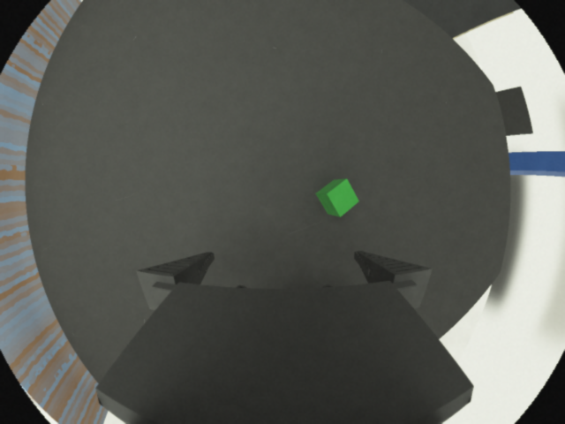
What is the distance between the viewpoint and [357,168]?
0.215 m

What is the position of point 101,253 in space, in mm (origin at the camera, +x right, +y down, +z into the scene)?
(-208, 47, 151)

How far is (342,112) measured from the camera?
203 mm

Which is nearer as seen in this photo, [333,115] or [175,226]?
[175,226]

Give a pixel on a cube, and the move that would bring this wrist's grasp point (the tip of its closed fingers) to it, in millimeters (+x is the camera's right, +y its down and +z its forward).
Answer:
(337, 197), offset (52, -45, 51)

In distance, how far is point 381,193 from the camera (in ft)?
0.746

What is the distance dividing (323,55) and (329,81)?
0.044 metres

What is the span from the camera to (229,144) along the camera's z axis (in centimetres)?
17.8

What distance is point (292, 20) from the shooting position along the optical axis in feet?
0.572

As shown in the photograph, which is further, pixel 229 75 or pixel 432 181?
pixel 432 181

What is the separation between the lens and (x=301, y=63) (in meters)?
0.185

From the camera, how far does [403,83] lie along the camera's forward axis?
225 millimetres

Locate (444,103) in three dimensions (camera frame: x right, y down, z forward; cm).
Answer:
(33.2, -22.1, 25.8)

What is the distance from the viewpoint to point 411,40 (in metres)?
0.228

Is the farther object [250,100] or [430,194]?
[430,194]

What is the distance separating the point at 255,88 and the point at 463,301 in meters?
0.721

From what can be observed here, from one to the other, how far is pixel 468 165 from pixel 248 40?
1.613 feet

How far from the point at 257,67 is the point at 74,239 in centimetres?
30.0
